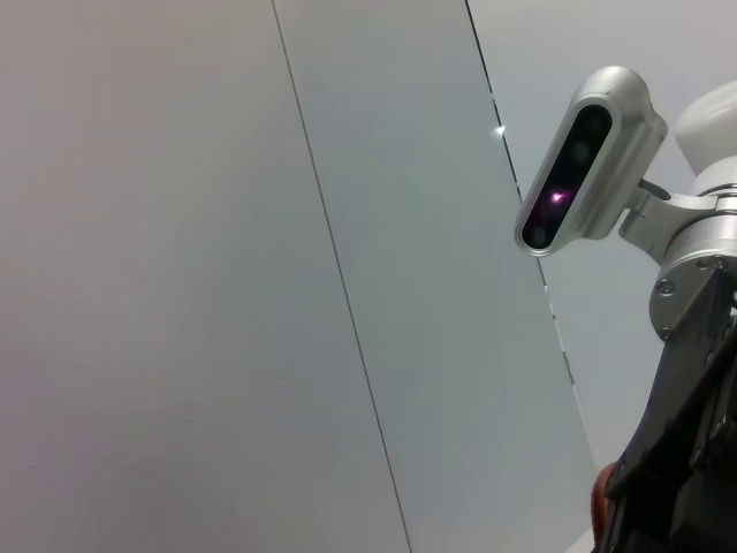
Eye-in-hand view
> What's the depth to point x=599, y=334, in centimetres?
Roughly 92.9 centimetres from the viewpoint.
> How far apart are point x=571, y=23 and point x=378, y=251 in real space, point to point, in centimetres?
Around 45.0 centimetres, point to point.
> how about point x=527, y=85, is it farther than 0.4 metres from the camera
yes
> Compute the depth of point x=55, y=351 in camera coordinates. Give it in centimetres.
Roughly 42.8 centimetres.
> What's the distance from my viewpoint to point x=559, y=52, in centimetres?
The depth is 92.6 centimetres.
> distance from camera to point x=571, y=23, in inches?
I'd estimate 36.0 inches.
